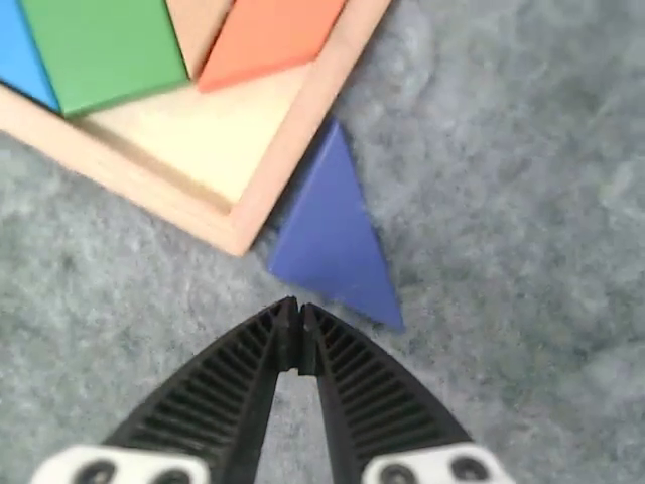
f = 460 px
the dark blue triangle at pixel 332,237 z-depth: 14cm
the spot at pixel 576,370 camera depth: 16cm
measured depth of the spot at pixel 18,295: 14cm
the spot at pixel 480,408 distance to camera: 16cm
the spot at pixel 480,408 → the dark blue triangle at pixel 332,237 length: 8cm
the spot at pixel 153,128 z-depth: 13cm
